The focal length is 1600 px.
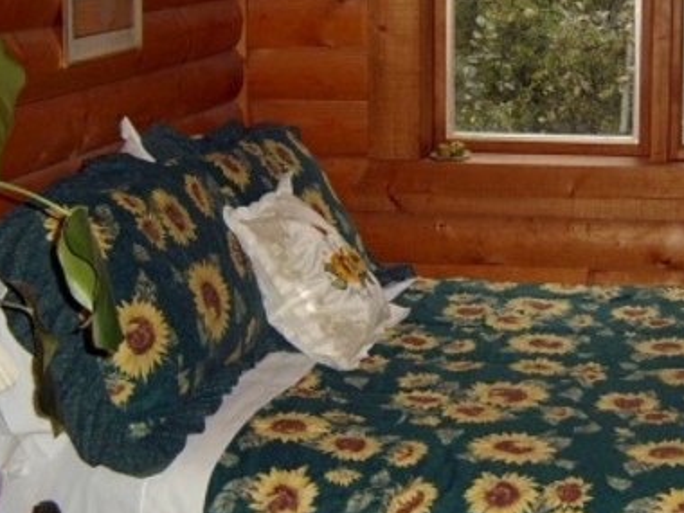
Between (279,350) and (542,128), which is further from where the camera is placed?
(542,128)

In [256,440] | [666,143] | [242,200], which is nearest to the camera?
[256,440]

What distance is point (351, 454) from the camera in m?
2.84

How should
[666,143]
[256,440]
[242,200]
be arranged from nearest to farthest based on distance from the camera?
1. [256,440]
2. [242,200]
3. [666,143]

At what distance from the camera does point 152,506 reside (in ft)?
9.15

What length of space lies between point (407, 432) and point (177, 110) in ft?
4.75

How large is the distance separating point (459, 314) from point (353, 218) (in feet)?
3.11

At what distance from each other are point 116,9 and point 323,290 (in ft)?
2.68

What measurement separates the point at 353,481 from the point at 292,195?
108 centimetres

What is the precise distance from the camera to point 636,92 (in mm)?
4601

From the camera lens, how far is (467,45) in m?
4.71

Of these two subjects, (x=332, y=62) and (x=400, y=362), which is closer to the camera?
(x=400, y=362)

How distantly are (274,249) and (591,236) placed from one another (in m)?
1.39

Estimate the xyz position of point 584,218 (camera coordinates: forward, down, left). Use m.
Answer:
(4.54, -0.11, -0.69)

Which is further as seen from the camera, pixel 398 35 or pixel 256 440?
pixel 398 35

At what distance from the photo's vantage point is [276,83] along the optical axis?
4.68 m

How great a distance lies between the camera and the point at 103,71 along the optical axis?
361 cm

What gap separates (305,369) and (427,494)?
64cm

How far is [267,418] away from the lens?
2.99 m

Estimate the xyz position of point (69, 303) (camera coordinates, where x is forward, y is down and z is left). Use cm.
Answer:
(281, 8, 47)

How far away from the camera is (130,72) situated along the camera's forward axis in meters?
3.78

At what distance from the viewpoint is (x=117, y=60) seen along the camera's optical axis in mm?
3680

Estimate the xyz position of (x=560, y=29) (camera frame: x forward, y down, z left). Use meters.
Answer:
(4.65, -0.66, -0.64)
